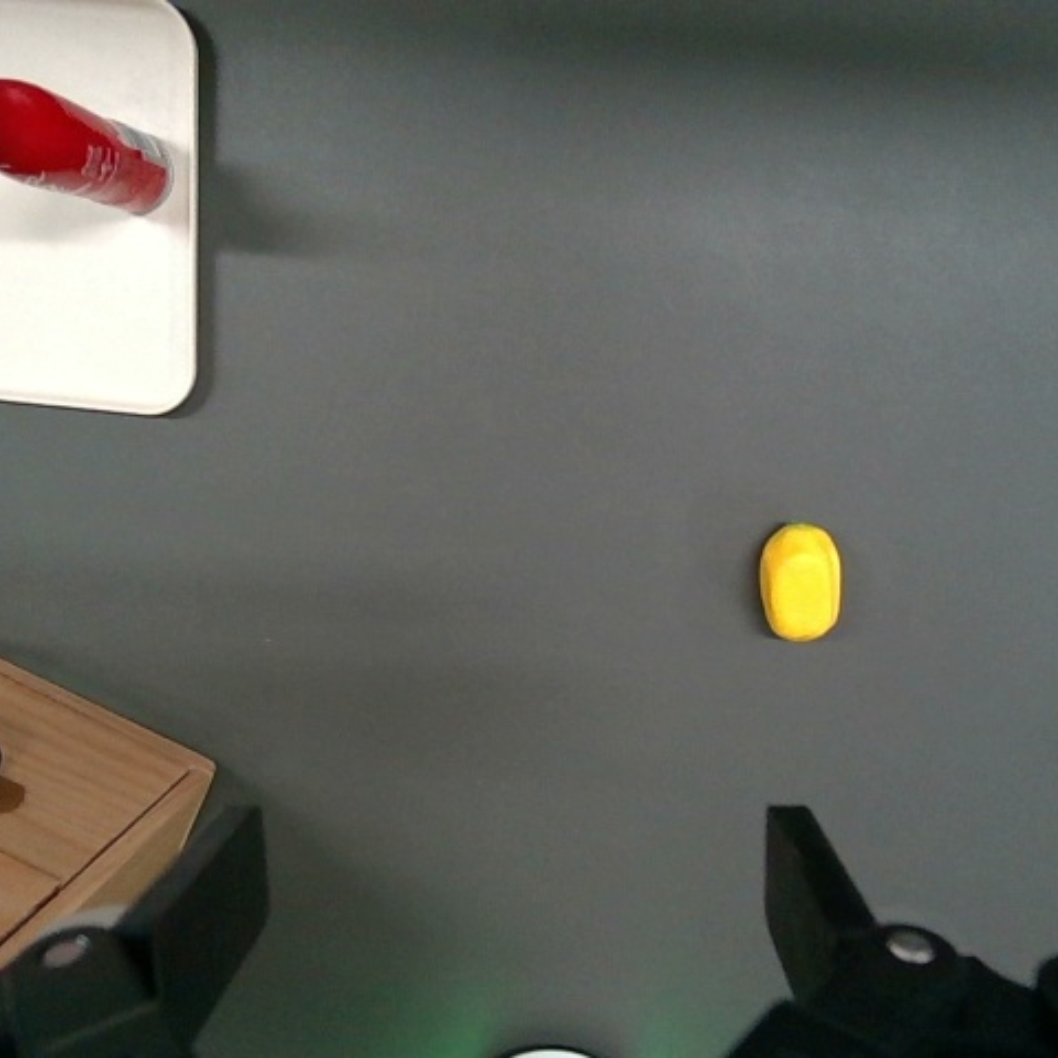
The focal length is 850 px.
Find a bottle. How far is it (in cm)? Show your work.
Position in the image: (23, 131)
Opposite edges: (4, 173), (41, 89)
Span in the image = √((41 - 4)² + (173 - 89)²) = 92 px
True span ≈ 4.9 cm
Distance = focal length × true span / span in the image = 850 × 4.9 / 92 = 45.3 cm
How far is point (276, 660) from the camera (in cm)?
62.6
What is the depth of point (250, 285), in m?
0.572
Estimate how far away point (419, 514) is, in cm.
59.8
